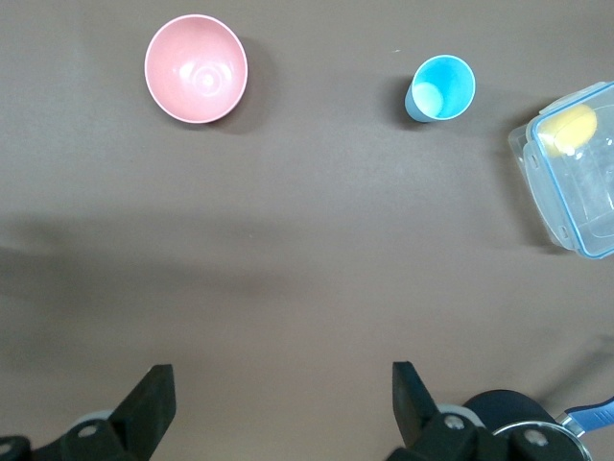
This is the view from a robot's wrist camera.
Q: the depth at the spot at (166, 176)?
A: approximately 537 millimeters
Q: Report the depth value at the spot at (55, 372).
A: approximately 578 millimeters
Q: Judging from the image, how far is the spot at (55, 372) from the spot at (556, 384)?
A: approximately 786 millimeters
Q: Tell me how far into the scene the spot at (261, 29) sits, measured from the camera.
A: approximately 509 millimeters
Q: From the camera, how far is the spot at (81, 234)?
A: approximately 549 millimeters
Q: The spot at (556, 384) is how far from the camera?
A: approximately 573 millimeters
